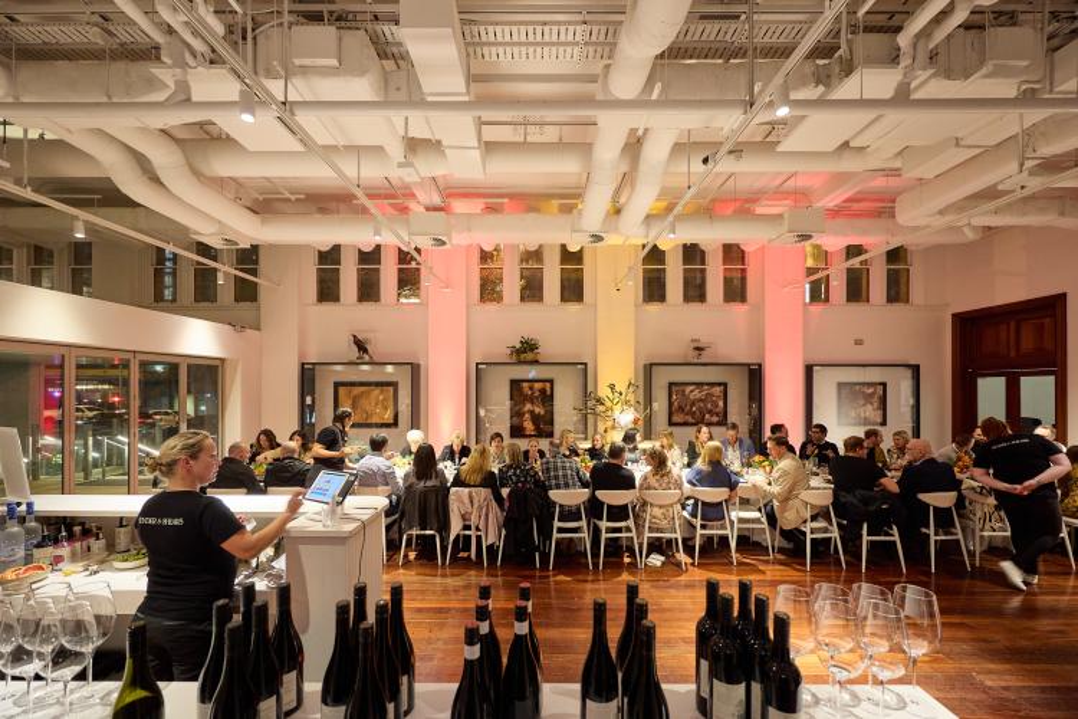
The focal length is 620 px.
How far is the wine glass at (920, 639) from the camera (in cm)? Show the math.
Endpoints: (894, 586), (915, 683)
Real size: about 22.5 cm
Size in pixels = sqrt((915 - 894)^2 + (683 - 586)^2) = 99 px
Distance from the camera = focal length * real size / size in pixels = 620 * 22.5 / 99 = 140.9 cm
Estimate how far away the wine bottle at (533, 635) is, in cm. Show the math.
Endpoints: (526, 582), (541, 673)
Real size: about 20.8 cm
Size in pixels = sqrt((541 - 526)^2 + (673 - 582)^2) = 92 px
Distance from the camera = focal length * real size / size in pixels = 620 * 20.8 / 92 = 140.2 cm
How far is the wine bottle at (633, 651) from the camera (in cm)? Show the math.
Endpoints: (644, 599), (621, 718)
Real size: about 26.7 cm
Size in pixels = sqrt((644 - 621)^2 + (718 - 599)^2) = 121 px
Distance from the camera = focal length * real size / size in pixels = 620 * 26.7 / 121 = 136.8 cm
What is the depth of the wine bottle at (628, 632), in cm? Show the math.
Endpoints: (634, 580), (619, 671)
Real size: about 22.3 cm
Size in pixels = sqrt((634 - 619)^2 + (671 - 580)^2) = 92 px
Distance from the camera = focal length * real size / size in pixels = 620 * 22.3 / 92 = 150.3 cm
